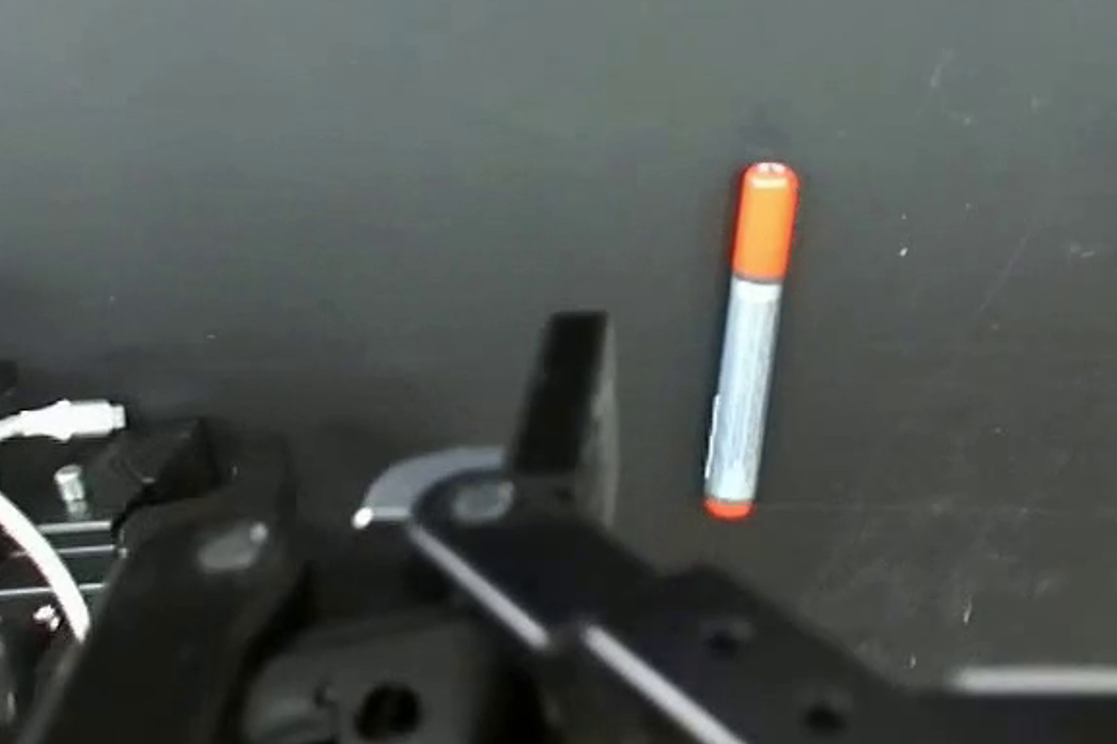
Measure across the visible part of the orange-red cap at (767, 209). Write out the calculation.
Actual span: about 4.1 cm
Edges: (758, 280), (773, 163)
Span in pixels = sqrt((773 - 758)^2 + (280 - 163)^2) = 118 px
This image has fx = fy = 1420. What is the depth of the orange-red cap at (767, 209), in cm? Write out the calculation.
Depth = focal length * actual span / span in pixels = 1420 * 4.1 / 118 = 49.3 cm
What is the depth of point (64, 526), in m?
0.421
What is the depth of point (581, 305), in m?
0.494
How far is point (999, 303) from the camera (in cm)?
52.5
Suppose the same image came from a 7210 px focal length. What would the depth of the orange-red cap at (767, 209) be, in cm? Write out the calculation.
Depth = focal length * actual span / span in pixels = 7210 * 4.1 / 118 = 250.5 cm
